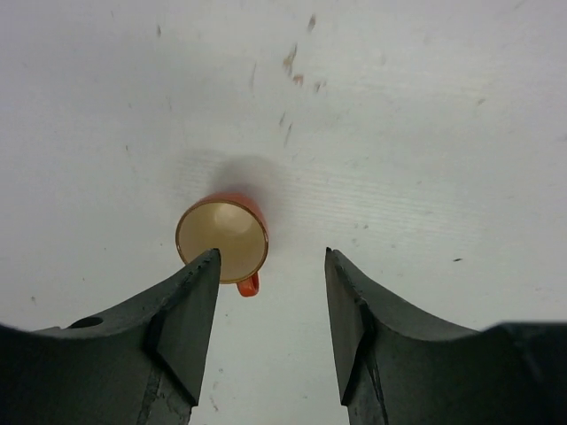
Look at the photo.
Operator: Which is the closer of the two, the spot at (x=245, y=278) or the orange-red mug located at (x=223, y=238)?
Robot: The spot at (x=245, y=278).
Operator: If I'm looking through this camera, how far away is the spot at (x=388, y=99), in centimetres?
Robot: 24.4 centimetres.
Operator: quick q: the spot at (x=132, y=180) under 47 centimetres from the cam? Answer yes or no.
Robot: Yes.
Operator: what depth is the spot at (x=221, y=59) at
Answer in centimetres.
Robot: 23.7 centimetres.
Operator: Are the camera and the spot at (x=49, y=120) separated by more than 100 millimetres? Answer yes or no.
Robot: Yes.
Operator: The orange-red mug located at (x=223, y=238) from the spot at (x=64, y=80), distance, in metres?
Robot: 0.162 metres.
